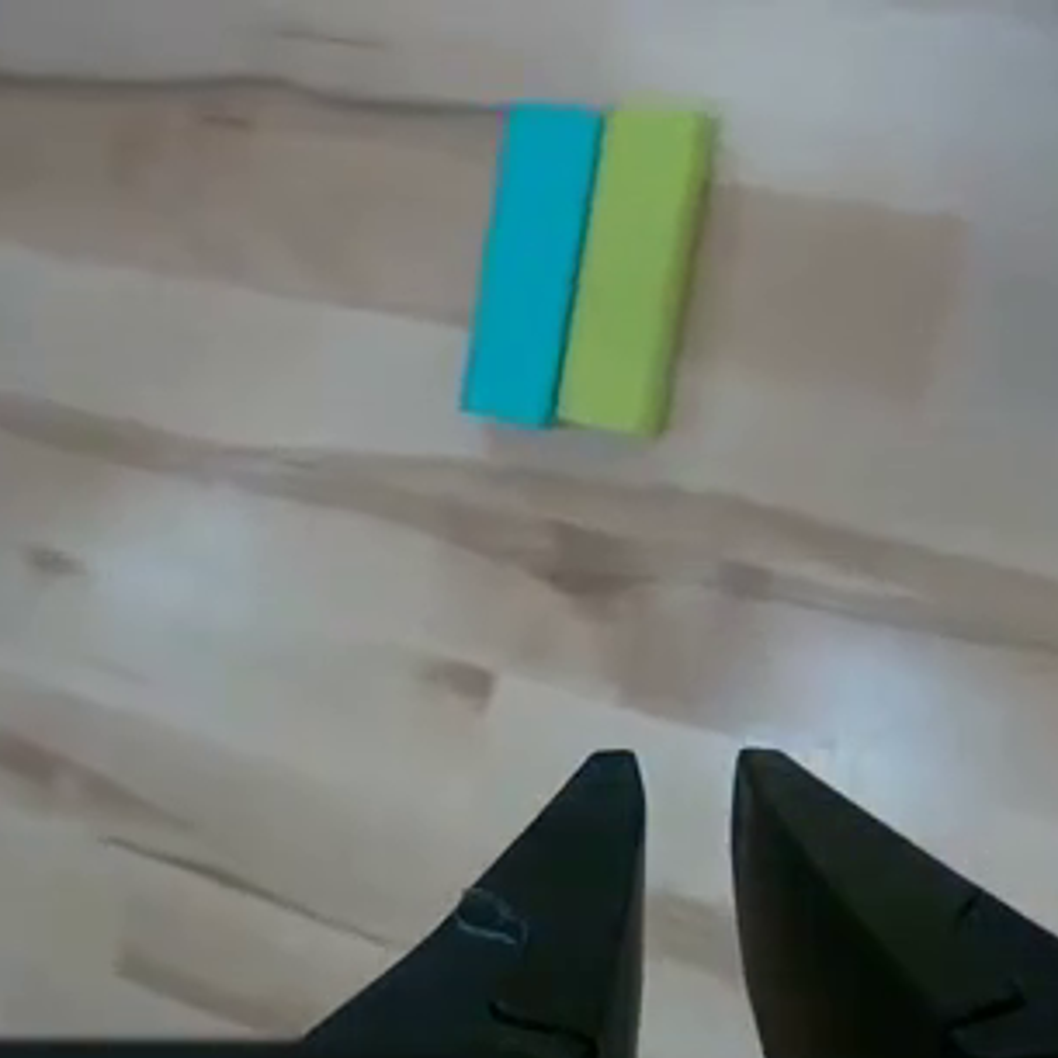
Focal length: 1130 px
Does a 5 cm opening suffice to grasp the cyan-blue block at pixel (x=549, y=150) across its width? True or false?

true

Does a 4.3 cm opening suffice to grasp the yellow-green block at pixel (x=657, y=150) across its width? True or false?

true

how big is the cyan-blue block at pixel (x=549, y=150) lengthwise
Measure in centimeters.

about 7.7 cm

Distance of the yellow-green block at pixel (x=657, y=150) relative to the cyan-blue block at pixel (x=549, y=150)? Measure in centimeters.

about 2.7 cm

